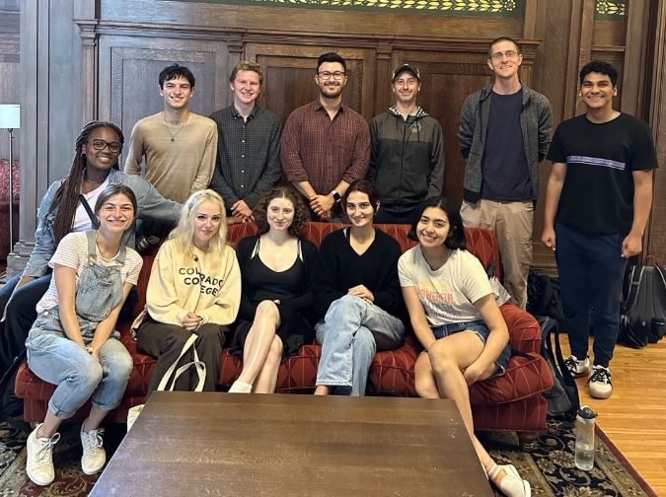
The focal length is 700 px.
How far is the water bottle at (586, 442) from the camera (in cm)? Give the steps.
Endpoints: (585, 406), (583, 471)
Real size ≈ 24.8 cm
Size in the image = √((585 − 583)² + (471 − 406)²) = 65 px
Distance = focal length × real size / size in the image = 700 × 24.8 / 65 = 267.1 cm
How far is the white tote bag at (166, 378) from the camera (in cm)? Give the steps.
Endpoints: (197, 337), (126, 424)
Real size ≈ 41.2 cm
Size in the image = √((197 − 126)² + (424 − 337)²) = 112 px
Distance = focal length × real size / size in the image = 700 × 41.2 / 112 = 257.5 cm
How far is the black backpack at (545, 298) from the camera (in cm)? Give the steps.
Endpoints: (531, 270), (562, 326)
Real size ≈ 39.4 cm
Size in the image = √((562 − 531)² + (326 − 270)²) = 64 px
Distance = focal length × real size / size in the image = 700 × 39.4 / 64 = 430.9 cm
